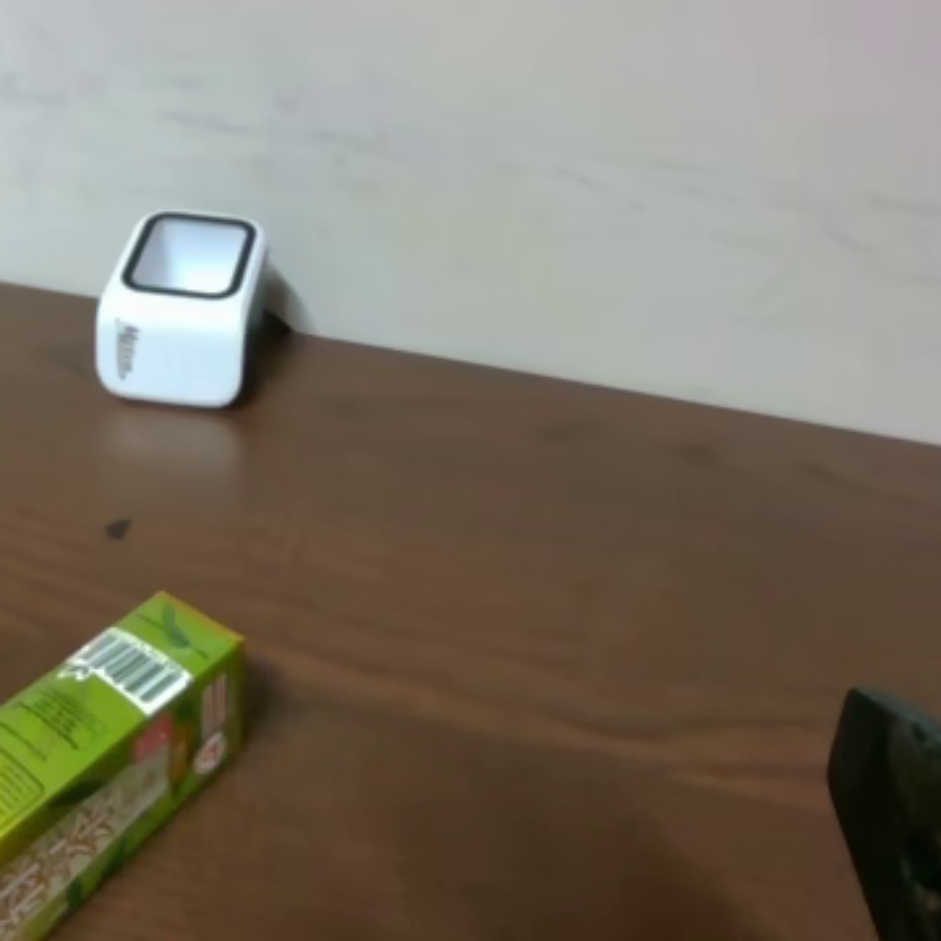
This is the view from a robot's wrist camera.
1. Next: the scanner or the green carton, which is closer to the camera?
green carton
2. Judging by the image, how wide do you think the scanner is? Report lengths in meters. Digits only.
0.089
3. The scanner at column 181, row 309 to the green carton at column 92, row 759, how far? Report lengths in meters. Digits only.
0.309
